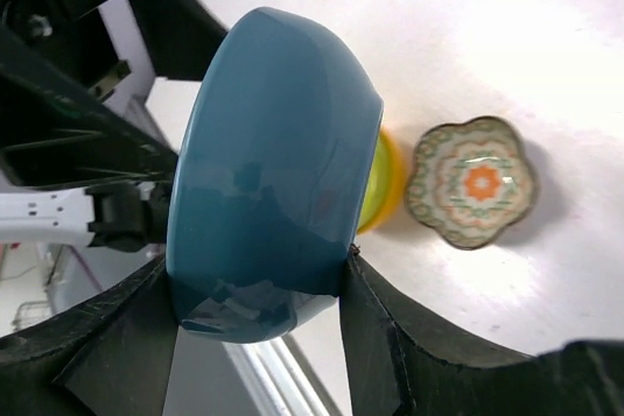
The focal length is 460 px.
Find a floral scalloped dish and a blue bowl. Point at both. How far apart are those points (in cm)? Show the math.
Floral scalloped dish: at (472, 181), depth: about 36.8 cm
Blue bowl: at (271, 181), depth: about 11.2 cm
Offset across the image: about 16.0 cm
Depth offset = 36.8 - 11.2 = 25.6 cm
Straight-line distance = sqrt(offset across the image^2 + depth offset^2) = sqrt(16.0^2 + 25.6^2) = 30.2 cm
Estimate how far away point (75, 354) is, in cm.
7.3
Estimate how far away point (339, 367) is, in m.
0.461
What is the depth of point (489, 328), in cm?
35.7
